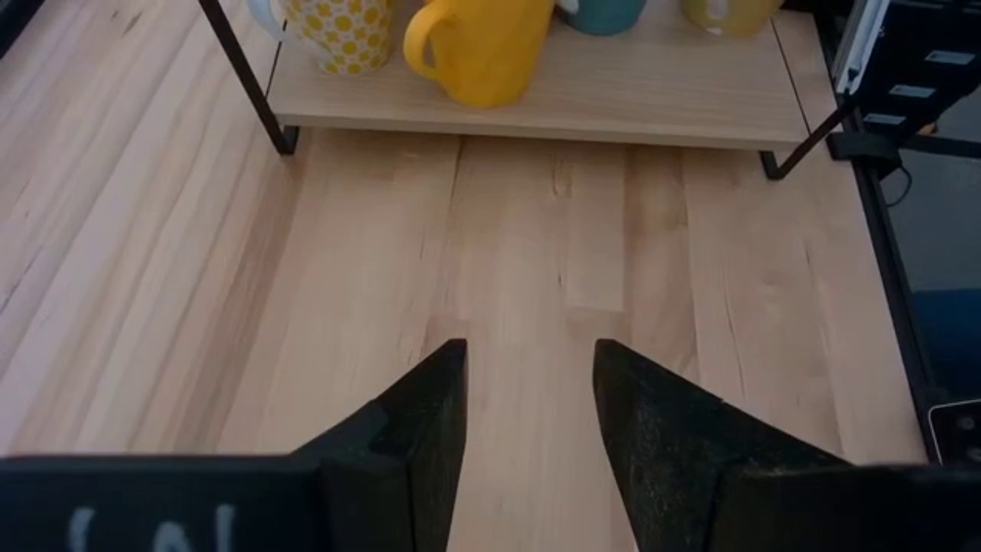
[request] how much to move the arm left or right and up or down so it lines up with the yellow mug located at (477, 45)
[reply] Left: 2.1 centimeters, up: 8.8 centimeters
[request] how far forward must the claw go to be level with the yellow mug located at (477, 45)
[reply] 24.3 centimeters
